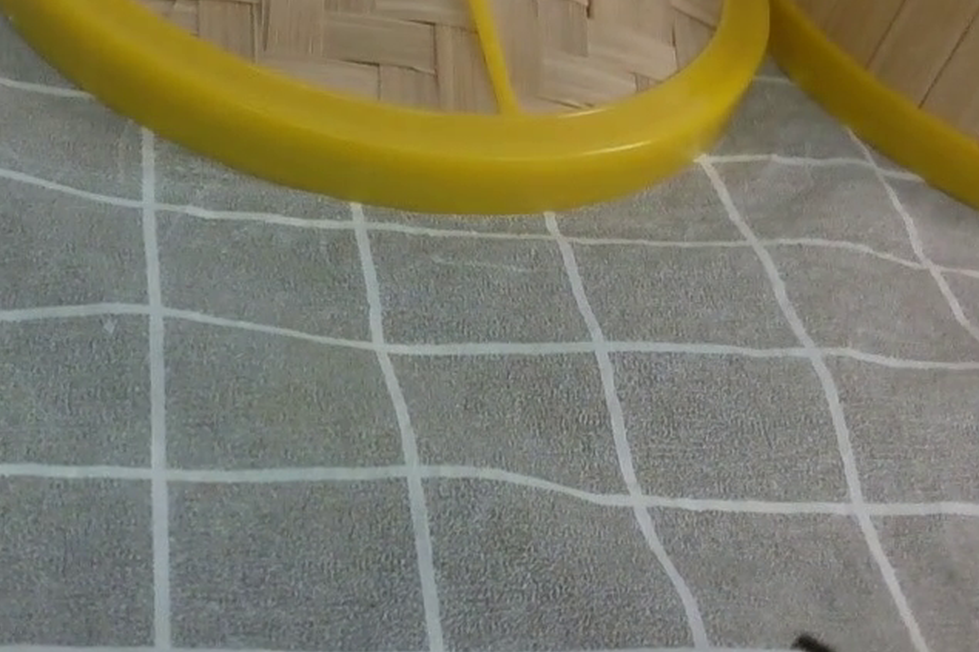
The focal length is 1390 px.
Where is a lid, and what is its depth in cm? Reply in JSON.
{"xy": [363, 0], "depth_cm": 34.2}
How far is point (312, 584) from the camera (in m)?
0.251
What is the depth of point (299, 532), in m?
0.258
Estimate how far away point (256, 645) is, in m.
0.240
